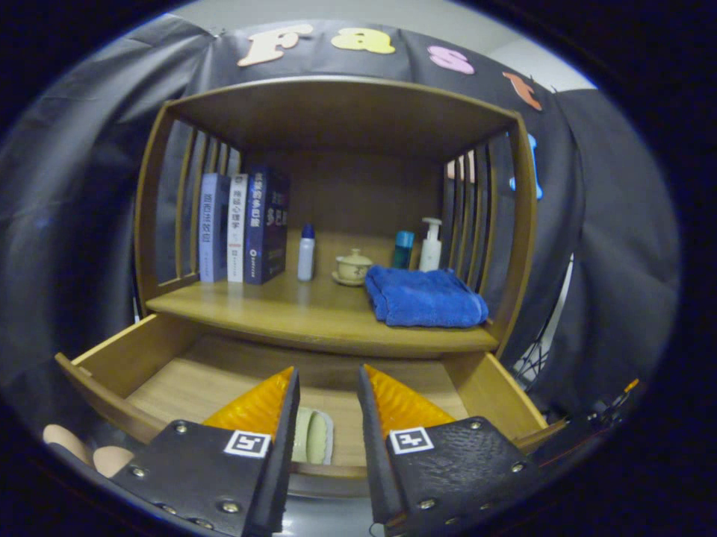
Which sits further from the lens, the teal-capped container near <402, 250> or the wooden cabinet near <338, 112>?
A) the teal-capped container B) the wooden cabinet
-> A
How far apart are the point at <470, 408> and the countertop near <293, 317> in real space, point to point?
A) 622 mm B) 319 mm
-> B
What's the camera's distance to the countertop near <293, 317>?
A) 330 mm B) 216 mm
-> A
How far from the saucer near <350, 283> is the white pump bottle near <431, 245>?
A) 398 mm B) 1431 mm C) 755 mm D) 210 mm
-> D
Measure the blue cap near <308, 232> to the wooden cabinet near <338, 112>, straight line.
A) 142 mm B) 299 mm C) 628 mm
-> B
